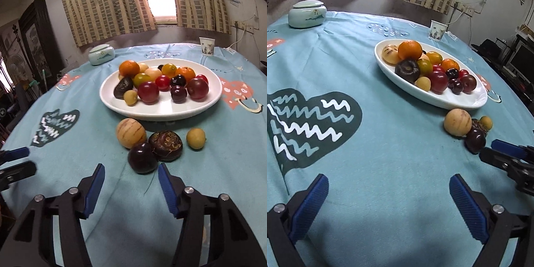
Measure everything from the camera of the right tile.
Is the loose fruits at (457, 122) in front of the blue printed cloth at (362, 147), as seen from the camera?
nope

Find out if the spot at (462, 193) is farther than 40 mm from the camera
yep

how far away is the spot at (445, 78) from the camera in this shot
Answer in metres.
It's roughly 0.272 m from the lens.

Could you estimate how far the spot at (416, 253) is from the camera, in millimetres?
Roughly 116 mm.

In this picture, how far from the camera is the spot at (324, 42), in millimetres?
The camera is 317 mm from the spot at (324, 42).

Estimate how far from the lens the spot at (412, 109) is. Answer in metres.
The spot at (412, 109) sits about 0.244 m away.

